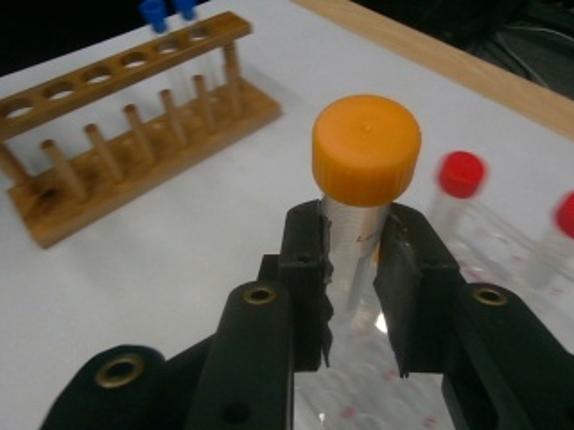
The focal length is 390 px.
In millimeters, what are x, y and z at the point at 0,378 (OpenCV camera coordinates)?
(-177, 102, 253)

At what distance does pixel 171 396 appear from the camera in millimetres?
63

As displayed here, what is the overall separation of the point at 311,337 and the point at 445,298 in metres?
0.028

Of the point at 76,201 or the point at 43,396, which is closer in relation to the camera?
the point at 43,396

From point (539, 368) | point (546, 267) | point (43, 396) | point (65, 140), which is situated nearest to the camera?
point (539, 368)

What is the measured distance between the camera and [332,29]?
1.655ft

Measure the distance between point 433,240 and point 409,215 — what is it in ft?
0.043

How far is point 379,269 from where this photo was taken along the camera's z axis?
96mm

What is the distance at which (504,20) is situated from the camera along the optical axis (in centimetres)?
152.9

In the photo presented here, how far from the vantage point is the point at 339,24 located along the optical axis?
1.800ft

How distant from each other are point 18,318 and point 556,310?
368mm

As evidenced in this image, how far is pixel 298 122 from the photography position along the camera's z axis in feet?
1.283

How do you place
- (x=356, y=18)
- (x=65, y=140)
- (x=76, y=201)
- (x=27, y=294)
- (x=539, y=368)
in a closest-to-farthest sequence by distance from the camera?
(x=539, y=368), (x=27, y=294), (x=76, y=201), (x=65, y=140), (x=356, y=18)

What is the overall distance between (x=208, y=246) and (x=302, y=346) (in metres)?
0.233

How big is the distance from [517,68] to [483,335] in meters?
1.781

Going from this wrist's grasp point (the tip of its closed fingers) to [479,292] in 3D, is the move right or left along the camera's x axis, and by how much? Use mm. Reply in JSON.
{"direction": "right", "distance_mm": 19}

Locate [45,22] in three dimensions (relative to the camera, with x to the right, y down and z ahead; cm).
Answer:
(-56.4, -45.3, 94.9)

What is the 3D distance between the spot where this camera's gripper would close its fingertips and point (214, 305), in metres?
0.184

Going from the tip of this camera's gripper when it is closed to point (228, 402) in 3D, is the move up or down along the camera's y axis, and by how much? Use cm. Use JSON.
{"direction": "down", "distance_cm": 1.7}

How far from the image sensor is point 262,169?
35.3 cm

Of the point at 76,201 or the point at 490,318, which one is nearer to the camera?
the point at 490,318

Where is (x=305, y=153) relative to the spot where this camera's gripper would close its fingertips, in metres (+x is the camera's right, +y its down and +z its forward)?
(0.002, -0.064, 0.251)

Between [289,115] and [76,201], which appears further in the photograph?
[289,115]

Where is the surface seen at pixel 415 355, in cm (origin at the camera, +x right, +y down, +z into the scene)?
(2.6, 2.9, 7.8)

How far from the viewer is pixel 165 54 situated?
319mm

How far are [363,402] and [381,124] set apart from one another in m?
0.176

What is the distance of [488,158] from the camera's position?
345mm
